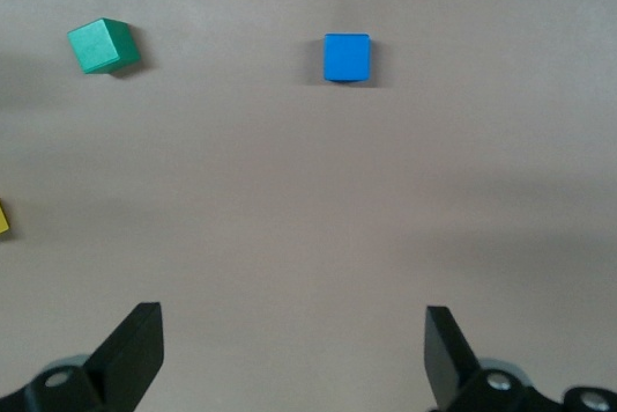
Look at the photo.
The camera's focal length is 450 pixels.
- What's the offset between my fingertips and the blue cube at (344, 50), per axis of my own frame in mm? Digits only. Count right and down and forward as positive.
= [31, -133, 334]
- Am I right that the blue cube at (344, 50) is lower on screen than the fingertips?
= no
